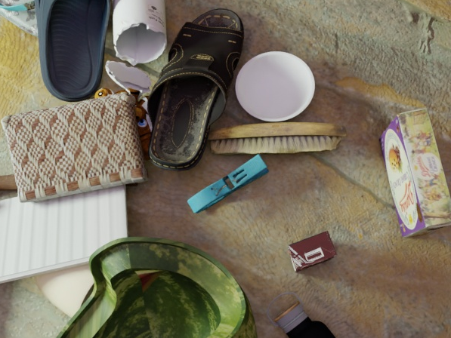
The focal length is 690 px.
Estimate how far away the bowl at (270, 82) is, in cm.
98.3
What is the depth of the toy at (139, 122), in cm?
98.5
